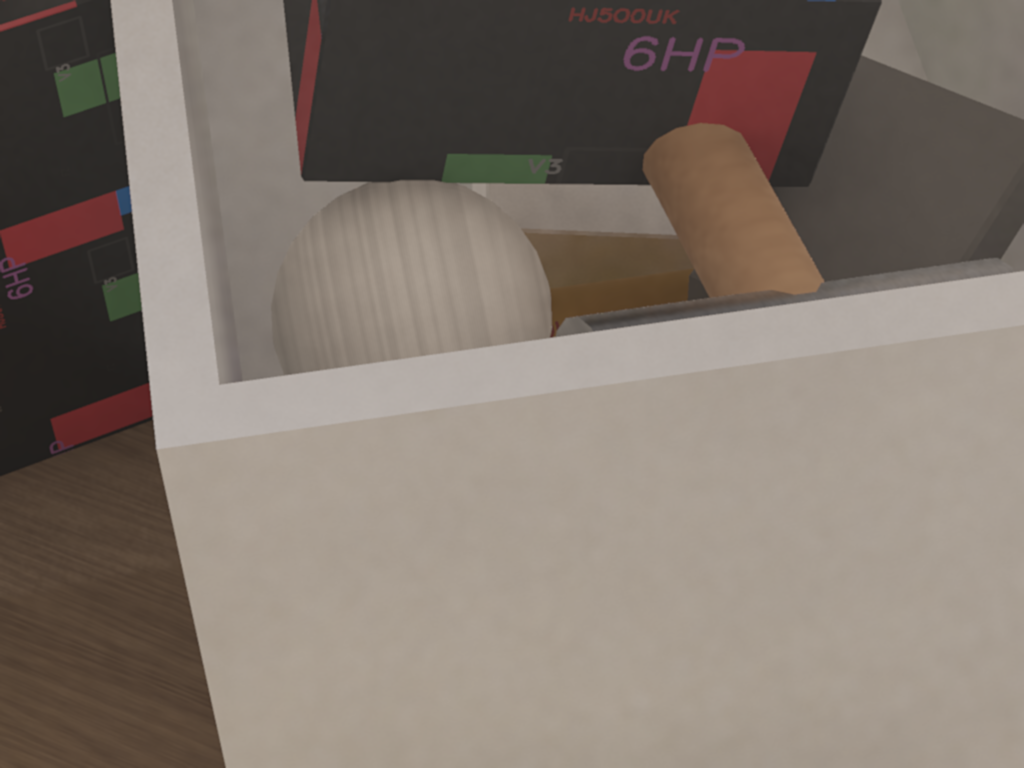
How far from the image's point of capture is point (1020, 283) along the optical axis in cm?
49.2

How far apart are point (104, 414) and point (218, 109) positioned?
134mm

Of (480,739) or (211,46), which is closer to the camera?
(480,739)

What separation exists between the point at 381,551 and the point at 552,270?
0.204 metres

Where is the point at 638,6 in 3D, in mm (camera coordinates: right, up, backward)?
(28, 83, -552)

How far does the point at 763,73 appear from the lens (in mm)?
575

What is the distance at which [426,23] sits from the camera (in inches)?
21.56

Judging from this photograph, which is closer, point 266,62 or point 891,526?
point 891,526

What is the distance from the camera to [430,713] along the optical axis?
1.854 feet

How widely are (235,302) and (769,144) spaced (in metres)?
0.231

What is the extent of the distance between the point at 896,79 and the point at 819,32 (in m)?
0.086

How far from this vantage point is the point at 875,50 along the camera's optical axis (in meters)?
0.832

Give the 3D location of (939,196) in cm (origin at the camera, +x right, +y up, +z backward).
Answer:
(10.6, 4.6, -62.1)

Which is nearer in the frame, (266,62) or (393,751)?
(393,751)

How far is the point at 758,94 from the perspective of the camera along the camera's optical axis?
58.0 cm

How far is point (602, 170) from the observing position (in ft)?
1.954

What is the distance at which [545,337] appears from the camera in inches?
23.27
